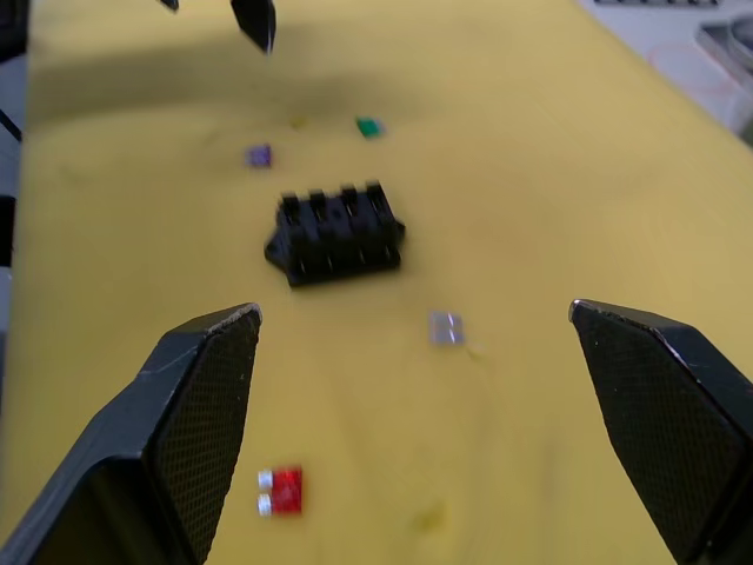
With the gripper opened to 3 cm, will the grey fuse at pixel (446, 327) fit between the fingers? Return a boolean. True
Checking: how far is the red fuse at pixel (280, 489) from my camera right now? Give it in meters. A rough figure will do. About 0.19 m.
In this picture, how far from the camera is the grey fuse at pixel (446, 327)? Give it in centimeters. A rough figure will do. It's about 23 cm away.
